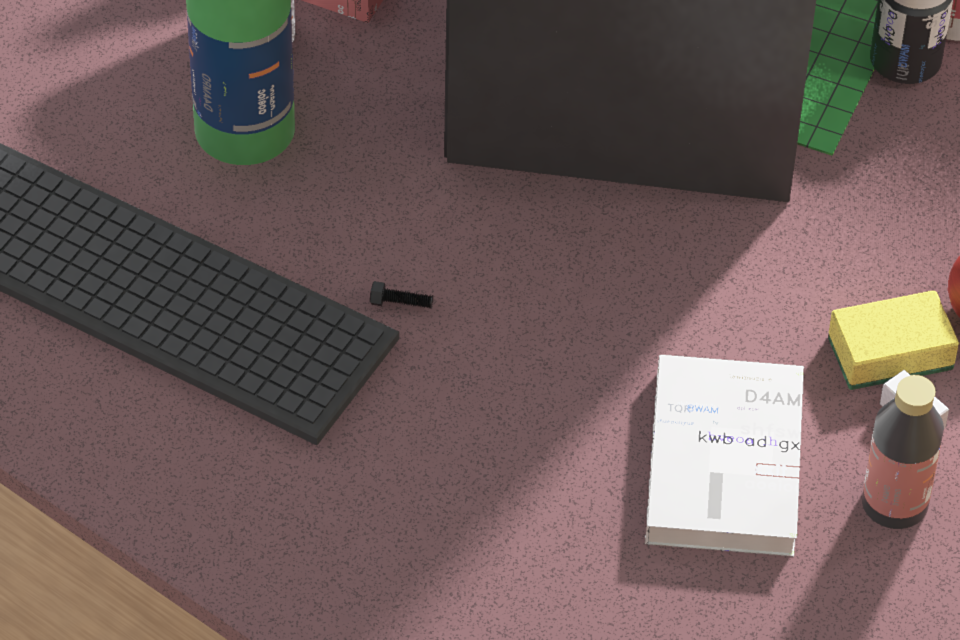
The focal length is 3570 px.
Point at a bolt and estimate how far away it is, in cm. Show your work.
Position in the image: (397, 296)
Opposite edges: (370, 292), (432, 301)
Size in pixels = sqrt((432 - 370)^2 + (301 - 292)^2) = 63 px
Actual size ≈ 5.3 cm
Depth = focal length * actual size / size in pixels = 3570 * 5.3 / 63 = 300.3 cm
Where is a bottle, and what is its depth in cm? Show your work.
Position in the image: (903, 456)
Opposite edges: (871, 445), (937, 458)
Size in pixels = sqrt((937 - 871)^2 + (458 - 445)^2) = 67 px
Actual size ≈ 5.2 cm
Depth = focal length * actual size / size in pixels = 3570 * 5.2 / 67 = 277.1 cm
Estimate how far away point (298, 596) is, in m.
2.82
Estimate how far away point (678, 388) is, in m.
2.93
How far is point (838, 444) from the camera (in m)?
2.92
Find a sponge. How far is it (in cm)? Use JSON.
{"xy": [892, 339], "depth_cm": 294.9}
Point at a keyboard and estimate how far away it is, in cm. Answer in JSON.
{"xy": [182, 301], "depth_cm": 298.5}
